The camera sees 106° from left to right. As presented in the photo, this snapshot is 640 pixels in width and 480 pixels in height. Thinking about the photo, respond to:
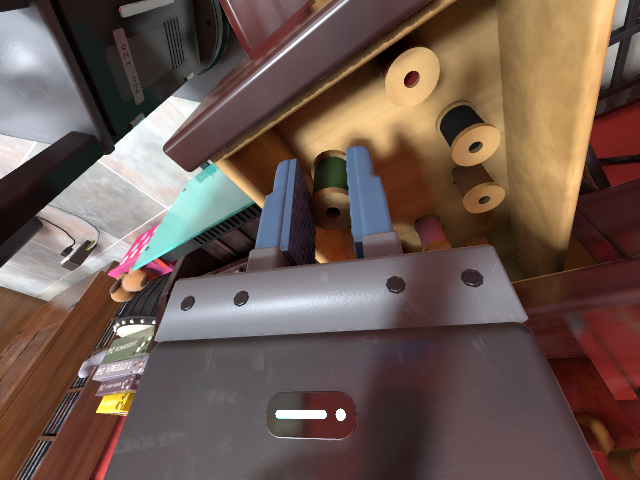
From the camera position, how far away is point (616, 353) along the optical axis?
0.192 metres

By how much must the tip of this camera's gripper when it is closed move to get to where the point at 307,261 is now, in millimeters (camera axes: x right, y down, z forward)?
(-10, 39, -21)

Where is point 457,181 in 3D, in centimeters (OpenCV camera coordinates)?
(11.4, -4.9, 20.2)

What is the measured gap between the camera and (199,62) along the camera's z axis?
516 mm

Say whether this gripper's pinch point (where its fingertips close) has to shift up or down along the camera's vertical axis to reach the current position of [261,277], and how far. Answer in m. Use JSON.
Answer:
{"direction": "down", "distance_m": 0.041}

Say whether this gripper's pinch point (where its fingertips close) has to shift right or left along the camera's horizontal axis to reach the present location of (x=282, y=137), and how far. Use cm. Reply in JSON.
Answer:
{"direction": "left", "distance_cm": 3.5}

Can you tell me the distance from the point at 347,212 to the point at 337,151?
0.041 m

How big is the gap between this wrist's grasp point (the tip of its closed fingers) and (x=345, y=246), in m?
0.121

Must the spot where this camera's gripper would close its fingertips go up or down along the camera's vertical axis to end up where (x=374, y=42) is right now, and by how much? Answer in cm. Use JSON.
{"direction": "up", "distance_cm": 4.1}

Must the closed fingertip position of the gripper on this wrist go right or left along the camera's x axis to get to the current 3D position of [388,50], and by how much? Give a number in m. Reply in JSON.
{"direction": "right", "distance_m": 0.034}

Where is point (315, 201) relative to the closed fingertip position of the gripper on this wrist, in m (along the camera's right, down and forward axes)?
(-0.007, 0.011, -0.005)

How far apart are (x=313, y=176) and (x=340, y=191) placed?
41mm

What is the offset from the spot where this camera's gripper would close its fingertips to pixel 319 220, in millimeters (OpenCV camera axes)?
(-5, 19, 5)

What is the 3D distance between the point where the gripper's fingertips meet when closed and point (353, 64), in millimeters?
51

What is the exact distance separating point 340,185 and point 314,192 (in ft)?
0.048

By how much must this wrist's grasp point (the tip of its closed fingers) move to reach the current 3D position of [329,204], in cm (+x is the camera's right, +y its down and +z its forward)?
(0.0, 1.2, -0.4)

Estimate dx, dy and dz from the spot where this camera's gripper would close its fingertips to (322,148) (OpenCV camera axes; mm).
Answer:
(-3, -45, 72)

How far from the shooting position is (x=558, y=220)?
15.6 centimetres

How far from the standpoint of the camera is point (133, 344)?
688mm

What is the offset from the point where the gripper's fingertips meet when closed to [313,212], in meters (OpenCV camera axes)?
(-0.008, 0.015, 0.001)
